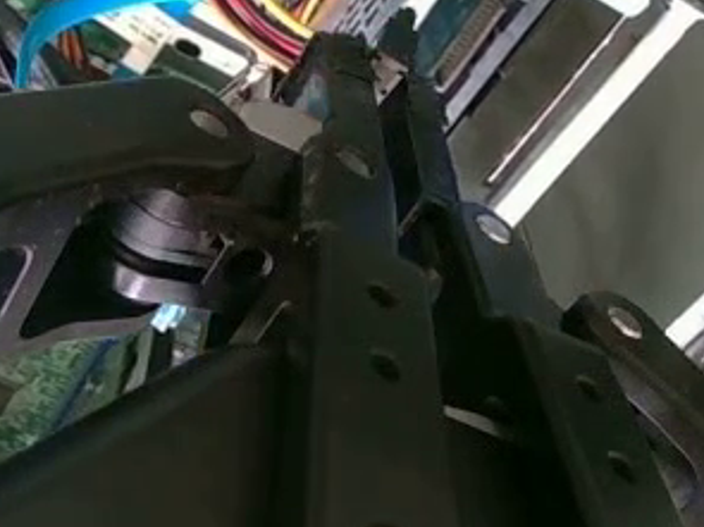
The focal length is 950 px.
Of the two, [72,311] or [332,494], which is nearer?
[332,494]

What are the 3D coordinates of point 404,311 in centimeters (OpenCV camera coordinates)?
(0.5, 0.4, 9.2)

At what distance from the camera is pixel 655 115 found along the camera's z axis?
0.884ft

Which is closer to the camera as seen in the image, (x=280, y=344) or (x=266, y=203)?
(x=280, y=344)

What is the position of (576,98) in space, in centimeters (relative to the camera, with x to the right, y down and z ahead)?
(4.2, -3.1, 17.7)

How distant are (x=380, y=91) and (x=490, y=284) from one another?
0.153 feet

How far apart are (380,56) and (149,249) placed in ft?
0.206

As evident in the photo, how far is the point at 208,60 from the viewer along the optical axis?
12.87 inches

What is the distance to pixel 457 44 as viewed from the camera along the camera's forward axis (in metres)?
0.174

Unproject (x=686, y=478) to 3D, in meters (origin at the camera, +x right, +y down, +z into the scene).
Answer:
(0.037, 0.023, 0.109)

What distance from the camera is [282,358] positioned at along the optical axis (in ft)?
0.288

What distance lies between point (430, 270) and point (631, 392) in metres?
0.028

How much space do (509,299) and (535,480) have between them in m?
0.031

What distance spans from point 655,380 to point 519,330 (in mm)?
23

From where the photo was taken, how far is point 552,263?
29.1cm

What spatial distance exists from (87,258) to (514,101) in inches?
3.87

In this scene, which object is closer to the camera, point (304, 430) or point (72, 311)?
point (304, 430)

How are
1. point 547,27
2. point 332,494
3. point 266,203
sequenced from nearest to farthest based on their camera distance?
point 332,494 → point 266,203 → point 547,27

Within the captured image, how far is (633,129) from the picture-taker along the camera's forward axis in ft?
0.909

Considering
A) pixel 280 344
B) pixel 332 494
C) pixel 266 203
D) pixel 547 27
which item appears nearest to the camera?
pixel 332 494

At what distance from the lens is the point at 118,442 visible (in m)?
0.072

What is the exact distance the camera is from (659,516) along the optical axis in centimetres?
8.4

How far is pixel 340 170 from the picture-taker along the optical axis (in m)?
0.120
